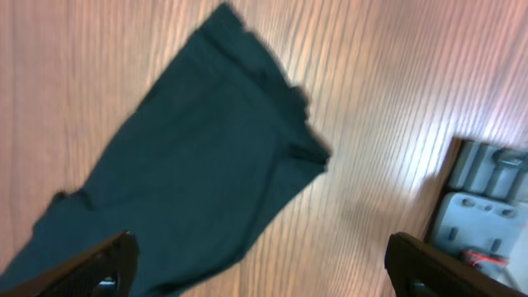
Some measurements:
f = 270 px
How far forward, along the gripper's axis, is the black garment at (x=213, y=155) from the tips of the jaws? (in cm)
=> Roughly 22.2cm ahead of the tips.
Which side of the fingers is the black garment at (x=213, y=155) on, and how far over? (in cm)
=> Around 6.1cm left.
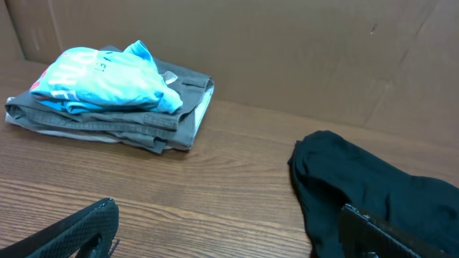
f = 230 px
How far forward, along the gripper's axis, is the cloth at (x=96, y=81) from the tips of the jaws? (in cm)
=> Roughly 25.6cm ahead of the tips.
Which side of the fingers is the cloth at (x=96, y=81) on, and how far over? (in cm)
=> Around 19.2cm left.
